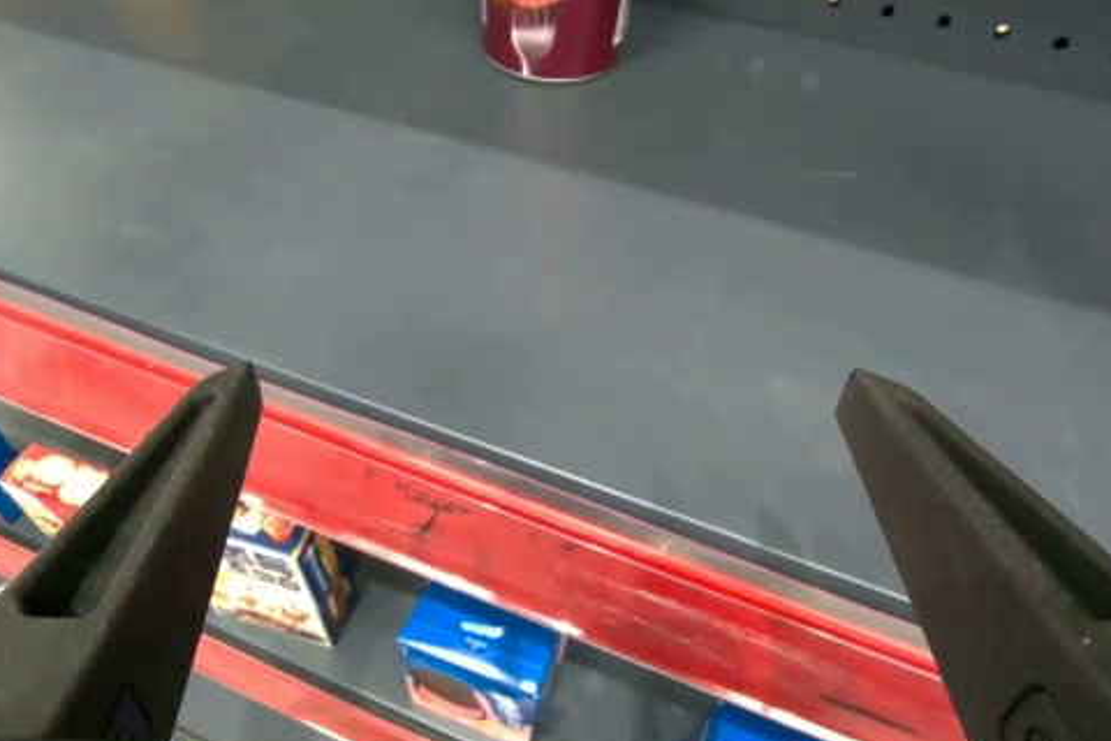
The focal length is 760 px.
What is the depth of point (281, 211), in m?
0.30
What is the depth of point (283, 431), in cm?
25.2
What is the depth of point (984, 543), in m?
0.09
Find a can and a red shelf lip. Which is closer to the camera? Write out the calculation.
Can: at (554, 35), depth ≈ 33.0 cm
Red shelf lip: at (774, 644), depth ≈ 22.9 cm
Depths: 22.9 < 33.0
Answer: red shelf lip
